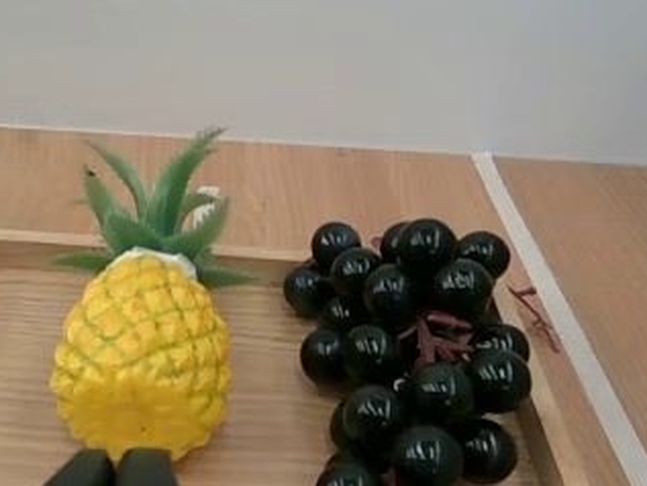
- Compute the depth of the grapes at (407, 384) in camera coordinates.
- About 10.1 inches.
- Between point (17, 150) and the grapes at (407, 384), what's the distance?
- About 11.5 inches.
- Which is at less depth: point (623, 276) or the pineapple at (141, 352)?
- The pineapple at (141, 352).
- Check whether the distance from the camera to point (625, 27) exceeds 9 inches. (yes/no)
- Yes.
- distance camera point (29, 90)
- About 17.8 inches.
